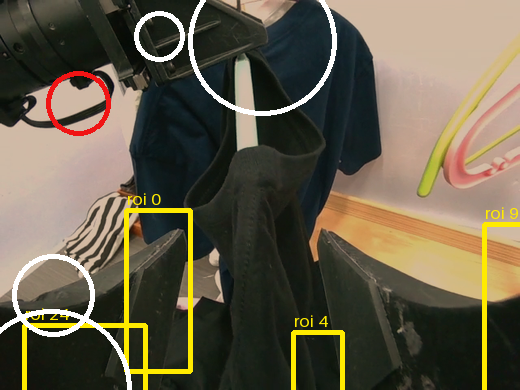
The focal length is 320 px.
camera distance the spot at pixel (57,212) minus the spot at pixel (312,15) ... 36.9 cm
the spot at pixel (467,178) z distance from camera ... 26.2 cm
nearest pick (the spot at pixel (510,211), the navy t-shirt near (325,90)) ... the navy t-shirt near (325,90)
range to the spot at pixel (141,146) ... 42.2 cm
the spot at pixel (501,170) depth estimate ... 27.8 cm
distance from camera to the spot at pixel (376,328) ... 7.9 cm
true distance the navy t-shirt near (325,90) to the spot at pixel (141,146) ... 31.6 cm
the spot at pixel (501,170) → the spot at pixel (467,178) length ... 4.3 cm
